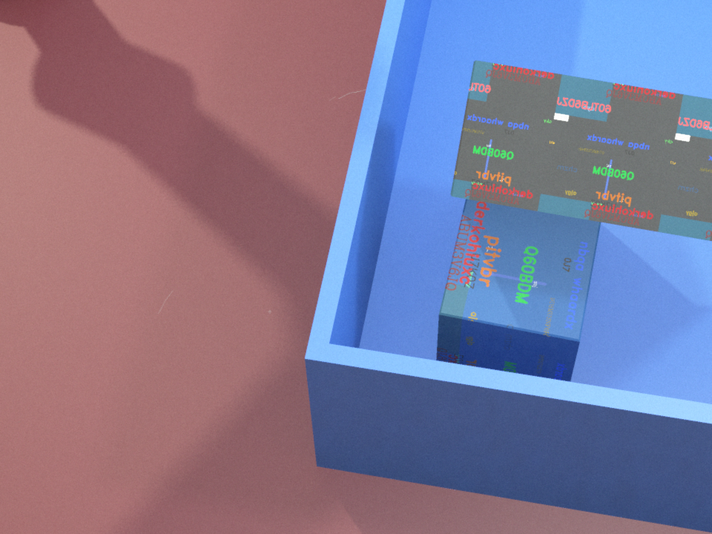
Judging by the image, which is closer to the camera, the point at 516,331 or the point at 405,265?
the point at 516,331

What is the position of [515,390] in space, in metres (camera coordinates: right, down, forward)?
(0.068, 0.053, 0.635)

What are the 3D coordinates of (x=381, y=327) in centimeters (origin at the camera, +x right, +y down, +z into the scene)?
(1.3, 3.2, 78.4)

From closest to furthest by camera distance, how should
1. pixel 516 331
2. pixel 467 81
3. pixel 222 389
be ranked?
pixel 516 331 < pixel 222 389 < pixel 467 81

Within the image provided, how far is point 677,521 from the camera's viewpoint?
28.48 inches

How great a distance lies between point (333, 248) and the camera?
2.207ft

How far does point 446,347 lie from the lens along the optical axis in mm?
724

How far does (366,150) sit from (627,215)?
12.7 cm

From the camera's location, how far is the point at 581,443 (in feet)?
2.19

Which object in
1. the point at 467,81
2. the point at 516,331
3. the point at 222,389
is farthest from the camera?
the point at 467,81

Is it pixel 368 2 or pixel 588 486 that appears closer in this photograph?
pixel 588 486

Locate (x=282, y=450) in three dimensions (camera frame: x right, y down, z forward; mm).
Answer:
(-37, 93, 753)

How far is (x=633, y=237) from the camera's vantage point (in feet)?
2.65

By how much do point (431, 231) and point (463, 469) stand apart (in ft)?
0.50

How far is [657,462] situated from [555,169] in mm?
139

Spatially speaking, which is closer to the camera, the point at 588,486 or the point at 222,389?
the point at 588,486

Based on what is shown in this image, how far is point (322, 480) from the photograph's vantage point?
745 mm

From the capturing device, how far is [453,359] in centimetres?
73.3

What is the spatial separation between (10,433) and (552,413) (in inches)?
11.27

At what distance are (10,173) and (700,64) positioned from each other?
401 millimetres

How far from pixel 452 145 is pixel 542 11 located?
11.2cm

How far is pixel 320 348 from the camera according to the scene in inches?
25.49

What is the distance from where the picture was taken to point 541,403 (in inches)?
25.19
